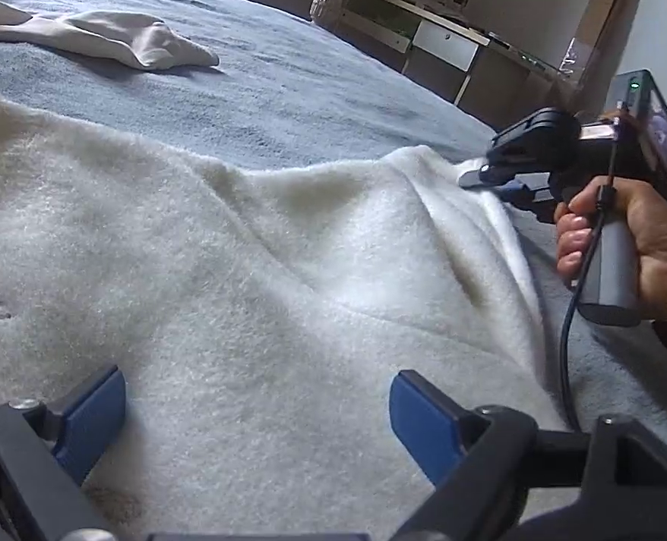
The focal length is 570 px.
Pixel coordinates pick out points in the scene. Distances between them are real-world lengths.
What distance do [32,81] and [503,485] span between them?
14.52 inches

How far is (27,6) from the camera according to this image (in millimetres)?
479

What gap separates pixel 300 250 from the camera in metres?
0.248

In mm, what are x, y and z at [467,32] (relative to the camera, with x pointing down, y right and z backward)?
(-744, 443, -1644)

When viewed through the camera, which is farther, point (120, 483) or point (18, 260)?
point (18, 260)

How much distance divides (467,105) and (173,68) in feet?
4.650

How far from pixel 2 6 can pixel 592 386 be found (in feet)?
1.725

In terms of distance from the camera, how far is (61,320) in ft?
0.501

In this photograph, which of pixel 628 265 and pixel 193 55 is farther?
pixel 193 55

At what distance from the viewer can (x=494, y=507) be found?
73 millimetres

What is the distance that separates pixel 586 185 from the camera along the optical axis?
0.354m

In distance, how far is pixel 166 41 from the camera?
47.7 cm

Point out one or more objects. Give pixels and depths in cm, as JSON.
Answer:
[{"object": "cream reindeer sweater", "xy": [117, 261], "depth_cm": 18.6}]

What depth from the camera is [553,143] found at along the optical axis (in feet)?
1.231

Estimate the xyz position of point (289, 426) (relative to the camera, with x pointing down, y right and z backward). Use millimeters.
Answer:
(42, -11, -147)

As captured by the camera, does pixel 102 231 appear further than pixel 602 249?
No

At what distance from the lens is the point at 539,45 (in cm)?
192.9

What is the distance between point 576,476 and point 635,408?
223 millimetres
